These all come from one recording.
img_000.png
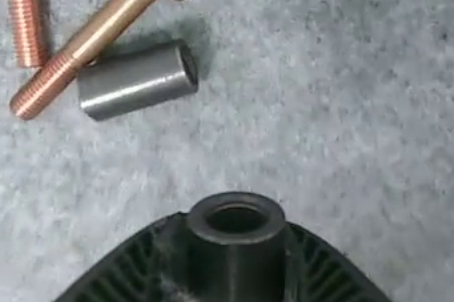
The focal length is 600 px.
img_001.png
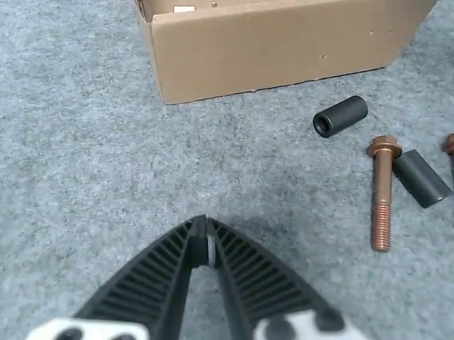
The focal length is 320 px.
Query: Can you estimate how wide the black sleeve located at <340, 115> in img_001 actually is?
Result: The real-world width of the black sleeve located at <340, 115> in img_001 is close to 0.016 m.
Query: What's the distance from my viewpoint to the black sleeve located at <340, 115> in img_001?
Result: Looking through the camera, the black sleeve located at <340, 115> in img_001 is about 0.201 m away.
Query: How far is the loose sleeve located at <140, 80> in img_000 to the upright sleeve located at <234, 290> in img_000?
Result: The actual distance between the loose sleeve located at <140, 80> in img_000 and the upright sleeve located at <234, 290> in img_000 is close to 0.085 m.
